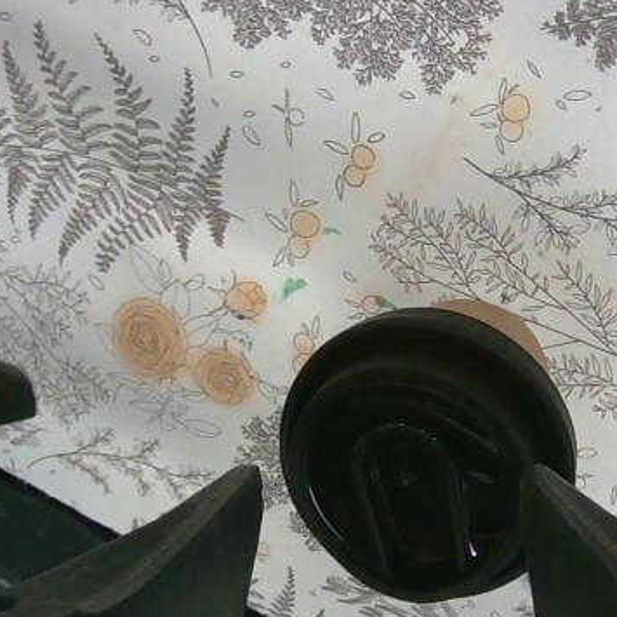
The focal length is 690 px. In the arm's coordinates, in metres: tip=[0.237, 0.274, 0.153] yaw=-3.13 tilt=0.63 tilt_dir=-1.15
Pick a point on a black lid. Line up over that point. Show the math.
Black lid: pixel (419, 414)
Where the gripper would land: (422, 436)
Error right in the image ≈ -0.001 m
Error up in the image ≈ 0.007 m
Image right, in the arm's axes = (cos(yaw), sin(yaw)) = (cos(-3.13), sin(-3.13)) = (-1.000, -0.012)
Image up, in the arm's axes = (-sin(yaw), cos(yaw)) = (0.012, -1.000)
Move = error right × image right + error up × image up = -0.001 × (-1.000, -0.012) + 0.007 × (0.012, -1.000) = (0.001, -0.007) m
Goal = tip + move = (0.237, 0.274) + (0.001, -0.007) = (0.238, 0.267) m
Distance to move = √(0.001² + (-0.007)²) = 0.007 m
Lined up before moving (within 0.02 m)? 0.007 < 0.02, so yes
